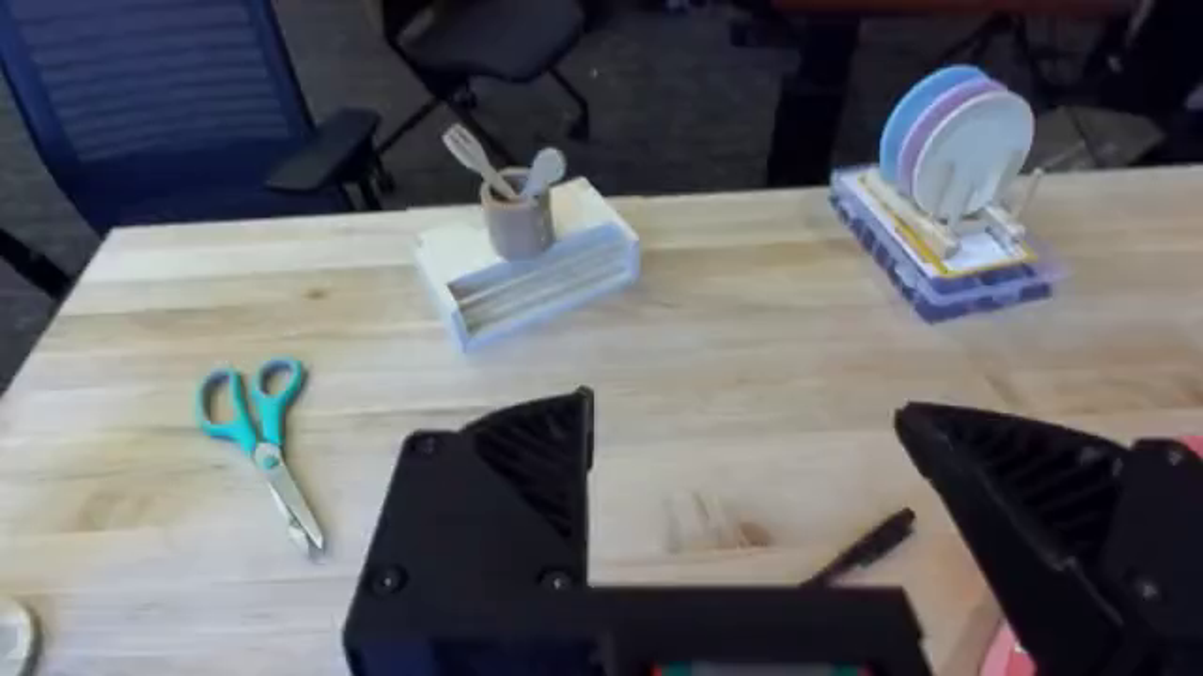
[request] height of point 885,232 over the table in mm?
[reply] 28mm
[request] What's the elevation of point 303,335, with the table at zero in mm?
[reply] 0mm
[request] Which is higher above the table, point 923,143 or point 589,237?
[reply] point 923,143
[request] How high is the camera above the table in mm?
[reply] 450mm
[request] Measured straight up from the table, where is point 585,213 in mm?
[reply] 53mm
